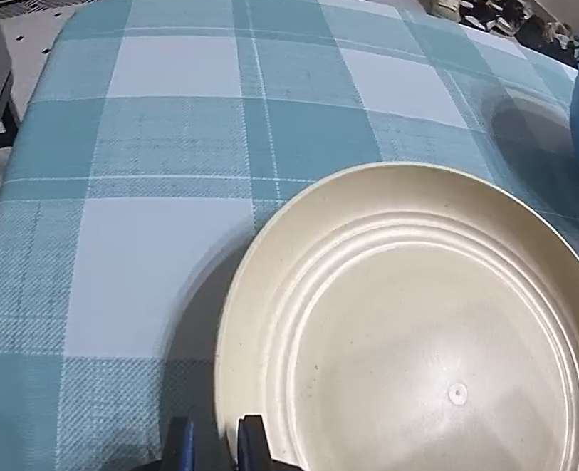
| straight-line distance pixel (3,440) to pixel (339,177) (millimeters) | 164 |
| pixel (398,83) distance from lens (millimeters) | 284 |
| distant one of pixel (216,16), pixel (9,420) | pixel (216,16) |
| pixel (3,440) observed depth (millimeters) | 118 |
